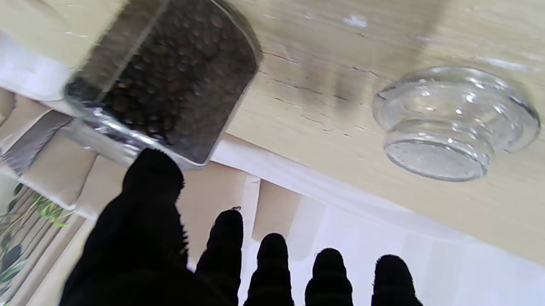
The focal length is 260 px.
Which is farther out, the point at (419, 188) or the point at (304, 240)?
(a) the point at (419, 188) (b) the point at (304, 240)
b
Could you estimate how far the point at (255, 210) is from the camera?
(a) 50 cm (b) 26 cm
a
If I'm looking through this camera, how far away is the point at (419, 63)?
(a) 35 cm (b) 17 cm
b
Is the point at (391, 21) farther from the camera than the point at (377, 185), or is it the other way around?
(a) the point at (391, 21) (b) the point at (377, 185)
b
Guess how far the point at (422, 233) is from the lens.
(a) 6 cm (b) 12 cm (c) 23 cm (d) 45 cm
d
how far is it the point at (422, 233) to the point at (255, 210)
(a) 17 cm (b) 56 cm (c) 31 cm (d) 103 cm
c
